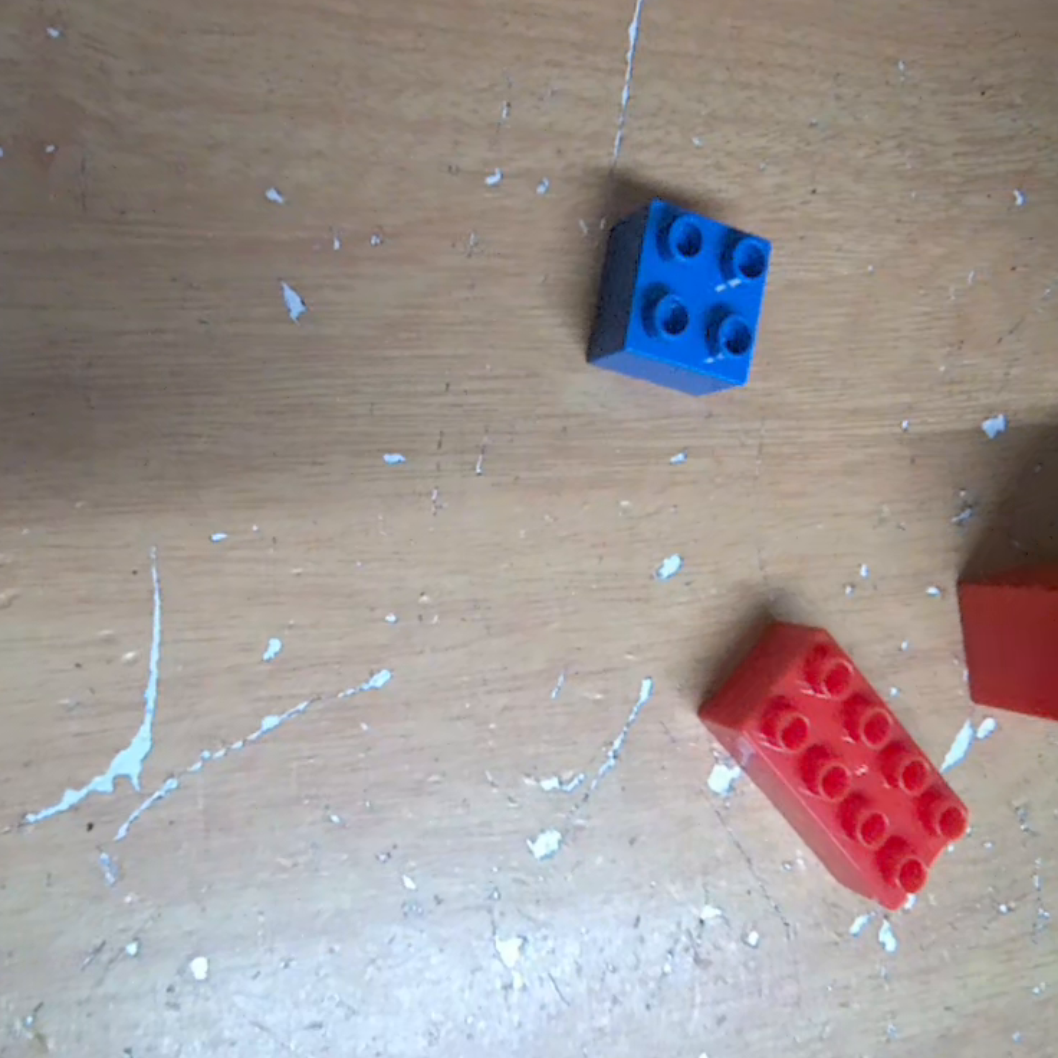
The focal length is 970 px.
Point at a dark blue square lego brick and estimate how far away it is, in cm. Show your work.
Location: (682, 268)
Edges: (603, 284), (761, 312)
Apparent size = √((761 - 603)² + (312 - 284)²) = 160 px
Physical size ≈ 3.7 cm
Depth = focal length · physical size / apparent size = 970 · 3.7 / 160 = 22.4 cm
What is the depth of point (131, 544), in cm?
20.8
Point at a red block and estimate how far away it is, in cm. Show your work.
Location: (797, 718)
Edges: (746, 657), (930, 870)
Apparent size = √((930 - 746)² + (870 - 657)²) = 281 px
Physical size ≈ 6.7 cm
Depth = focal length · physical size / apparent size = 970 · 6.7 / 281 = 23.1 cm
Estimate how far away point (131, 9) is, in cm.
20.1
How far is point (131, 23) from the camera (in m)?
0.20
